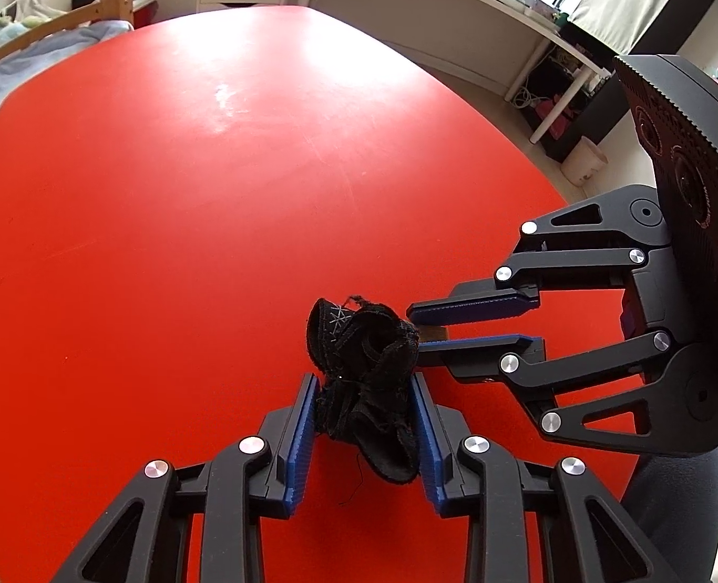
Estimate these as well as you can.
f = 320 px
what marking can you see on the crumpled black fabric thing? it has some pale, criss-crossing stitch-like lines near its top left.
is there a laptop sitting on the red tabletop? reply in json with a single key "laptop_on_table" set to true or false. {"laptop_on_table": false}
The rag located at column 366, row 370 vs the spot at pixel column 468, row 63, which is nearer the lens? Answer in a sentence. Between the rag located at column 366, row 370 and the spot at pixel column 468, row 63, the one more in the foreground is the rag located at column 366, row 370.
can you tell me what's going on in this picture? two black robot grippers are working over a big shiny red table, with a crumpled black fabric item between the jaws of the nearer one. the second gripper reaches in from the right. behind the table you can see part of a bed, a white desk and a small bin.
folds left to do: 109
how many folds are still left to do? there are 109 folds left to do.
